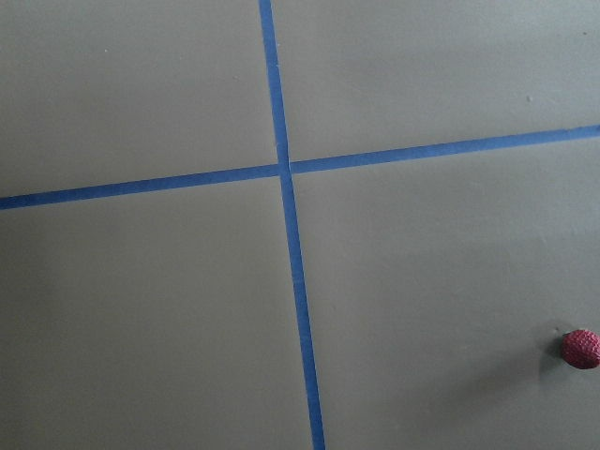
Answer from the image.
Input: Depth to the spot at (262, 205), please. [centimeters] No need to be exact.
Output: 35 cm
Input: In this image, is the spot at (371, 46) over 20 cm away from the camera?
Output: Yep
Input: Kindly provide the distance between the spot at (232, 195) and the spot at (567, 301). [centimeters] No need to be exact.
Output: 29 cm
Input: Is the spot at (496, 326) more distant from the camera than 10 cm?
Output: Yep
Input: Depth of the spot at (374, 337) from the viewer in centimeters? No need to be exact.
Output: 35 cm
